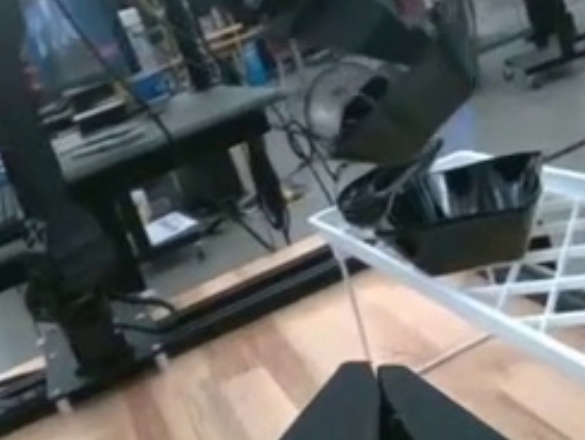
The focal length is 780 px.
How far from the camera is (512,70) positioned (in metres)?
4.968

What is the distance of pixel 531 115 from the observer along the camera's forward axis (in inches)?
159.62

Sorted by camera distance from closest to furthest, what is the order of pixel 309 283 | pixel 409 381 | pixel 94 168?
1. pixel 409 381
2. pixel 309 283
3. pixel 94 168

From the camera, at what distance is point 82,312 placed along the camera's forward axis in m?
0.766

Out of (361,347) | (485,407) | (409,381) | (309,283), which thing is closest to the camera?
(409,381)

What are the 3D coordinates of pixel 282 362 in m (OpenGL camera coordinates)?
(-0.008, -0.129, -0.694)

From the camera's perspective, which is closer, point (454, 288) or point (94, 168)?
point (454, 288)

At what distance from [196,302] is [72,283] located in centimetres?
15.4

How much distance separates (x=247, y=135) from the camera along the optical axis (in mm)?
1347

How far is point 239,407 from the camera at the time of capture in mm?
646

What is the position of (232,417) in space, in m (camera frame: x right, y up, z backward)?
(-0.049, -0.163, -0.634)

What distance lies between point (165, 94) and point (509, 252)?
53.17 inches

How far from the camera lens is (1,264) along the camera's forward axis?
3.773 ft

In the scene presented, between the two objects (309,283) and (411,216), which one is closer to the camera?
(411,216)

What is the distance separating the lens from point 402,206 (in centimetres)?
44.9

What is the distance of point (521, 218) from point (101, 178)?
3.117 feet

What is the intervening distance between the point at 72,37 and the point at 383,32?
96.5cm

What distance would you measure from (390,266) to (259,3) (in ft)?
0.529

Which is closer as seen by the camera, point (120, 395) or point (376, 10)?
point (376, 10)

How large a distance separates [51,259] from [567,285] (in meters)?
0.516

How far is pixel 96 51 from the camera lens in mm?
1237

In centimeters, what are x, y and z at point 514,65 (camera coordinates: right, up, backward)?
(142.9, 98.5, -502.2)

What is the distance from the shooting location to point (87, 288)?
761 millimetres
